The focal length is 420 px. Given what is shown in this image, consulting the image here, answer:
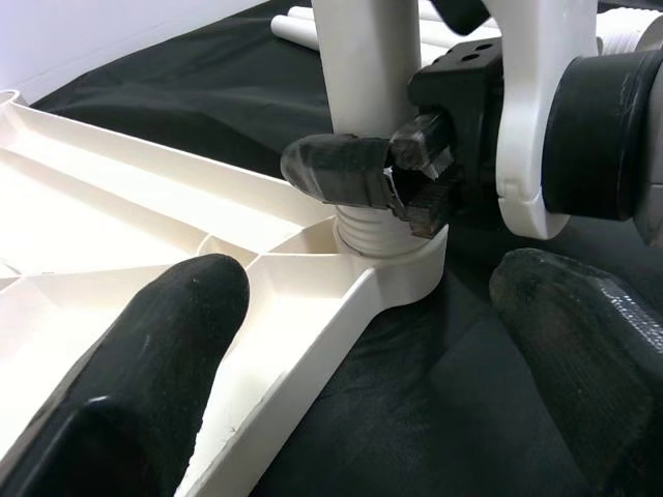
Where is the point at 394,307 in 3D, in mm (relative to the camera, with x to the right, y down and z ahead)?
(25, 25, 179)

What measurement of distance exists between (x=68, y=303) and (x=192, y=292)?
17.1 centimetres

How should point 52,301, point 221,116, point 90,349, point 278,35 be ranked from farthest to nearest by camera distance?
point 278,35 → point 221,116 → point 52,301 → point 90,349

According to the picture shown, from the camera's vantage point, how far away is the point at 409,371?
0.509ft

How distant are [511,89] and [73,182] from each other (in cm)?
26.9

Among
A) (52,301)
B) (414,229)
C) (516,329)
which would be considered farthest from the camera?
(52,301)

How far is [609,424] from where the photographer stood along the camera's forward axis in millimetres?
61

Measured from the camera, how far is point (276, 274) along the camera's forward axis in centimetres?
18.7

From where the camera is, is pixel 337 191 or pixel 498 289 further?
pixel 337 191

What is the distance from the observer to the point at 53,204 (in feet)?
0.89

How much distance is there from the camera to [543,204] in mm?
115

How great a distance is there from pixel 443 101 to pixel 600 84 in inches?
1.49

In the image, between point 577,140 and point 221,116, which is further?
point 221,116

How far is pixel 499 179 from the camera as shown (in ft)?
0.37

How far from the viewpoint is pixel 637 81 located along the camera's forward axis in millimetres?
97

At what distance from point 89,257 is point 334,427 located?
0.17 m

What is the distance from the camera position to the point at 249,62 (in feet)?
1.35

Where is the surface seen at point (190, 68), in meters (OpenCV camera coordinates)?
(-0.145, -0.177, 0.417)

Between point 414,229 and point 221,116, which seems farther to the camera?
point 221,116

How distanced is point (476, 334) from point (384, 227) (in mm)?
54

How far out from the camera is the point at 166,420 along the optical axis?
0.06 metres

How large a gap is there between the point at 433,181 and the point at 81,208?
234 millimetres

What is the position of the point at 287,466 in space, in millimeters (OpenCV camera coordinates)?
(-16, 73, 139)
